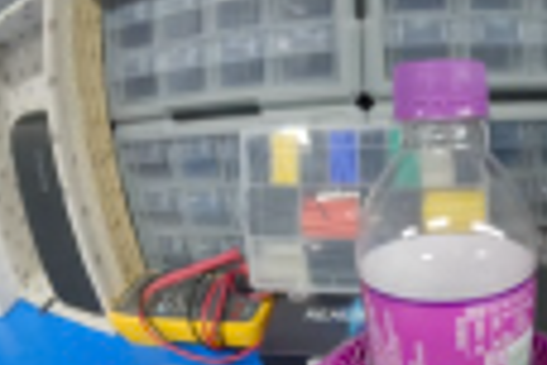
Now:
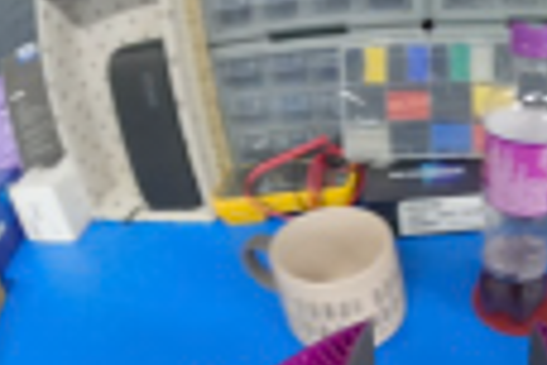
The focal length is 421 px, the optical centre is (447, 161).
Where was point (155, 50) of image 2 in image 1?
[42, 124]
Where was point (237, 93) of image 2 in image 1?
[145, 184]
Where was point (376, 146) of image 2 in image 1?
[291, 271]
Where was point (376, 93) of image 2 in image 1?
[287, 200]
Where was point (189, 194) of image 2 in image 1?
[89, 298]
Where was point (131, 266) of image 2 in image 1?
[36, 363]
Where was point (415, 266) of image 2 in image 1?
out of view
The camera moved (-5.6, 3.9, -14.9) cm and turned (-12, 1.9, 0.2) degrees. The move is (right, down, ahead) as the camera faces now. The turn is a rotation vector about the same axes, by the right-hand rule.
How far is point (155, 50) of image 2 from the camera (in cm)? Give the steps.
In image 1: (42, 124)
Lens distortion: too large to triangulate
Estimated depth ≈ 35.8 cm
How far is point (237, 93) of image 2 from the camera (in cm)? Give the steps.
In image 1: (145, 184)
Lens distortion: too large to triangulate
Estimated depth ≈ 48.6 cm
